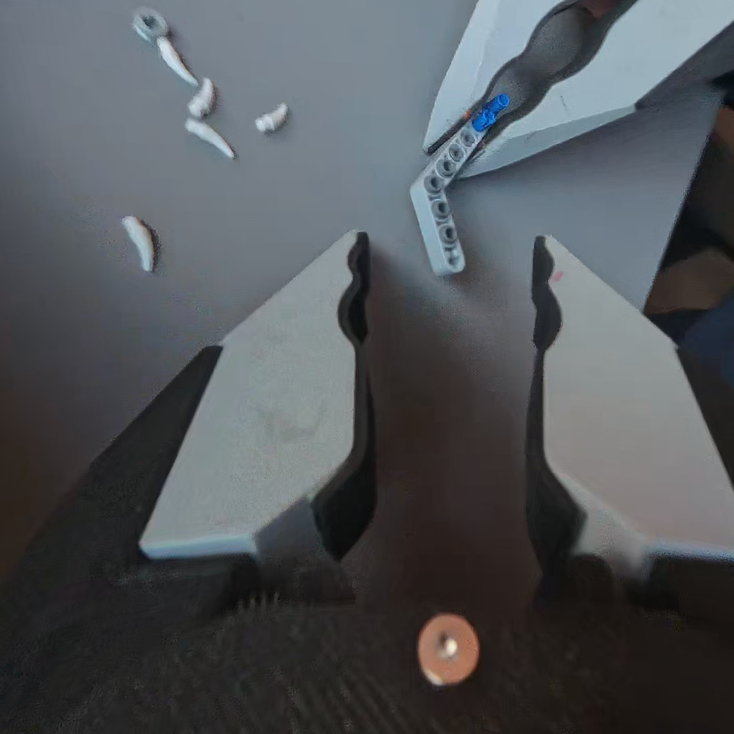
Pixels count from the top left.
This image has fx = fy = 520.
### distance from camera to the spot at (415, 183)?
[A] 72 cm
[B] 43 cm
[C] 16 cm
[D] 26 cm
[C]

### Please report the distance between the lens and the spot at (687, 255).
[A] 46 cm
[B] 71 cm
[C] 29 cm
[A]

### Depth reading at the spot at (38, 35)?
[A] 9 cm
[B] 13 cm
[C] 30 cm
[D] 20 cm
[B]

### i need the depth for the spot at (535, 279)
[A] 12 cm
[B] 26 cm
[A]

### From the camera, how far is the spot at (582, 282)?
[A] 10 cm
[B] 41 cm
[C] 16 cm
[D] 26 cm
[A]

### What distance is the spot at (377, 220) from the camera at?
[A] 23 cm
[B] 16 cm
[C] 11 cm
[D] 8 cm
[B]

